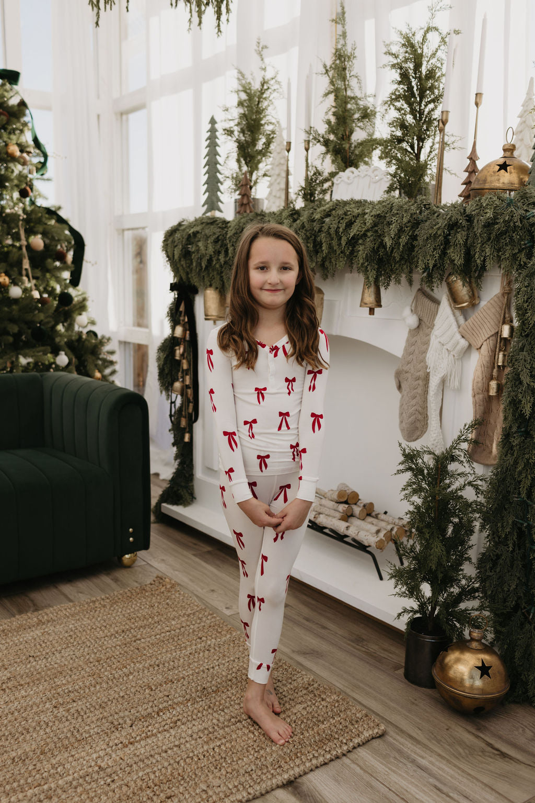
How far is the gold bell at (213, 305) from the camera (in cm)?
300.4
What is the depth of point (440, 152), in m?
2.15
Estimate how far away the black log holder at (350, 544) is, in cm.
266.2
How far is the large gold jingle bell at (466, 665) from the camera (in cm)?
184.5
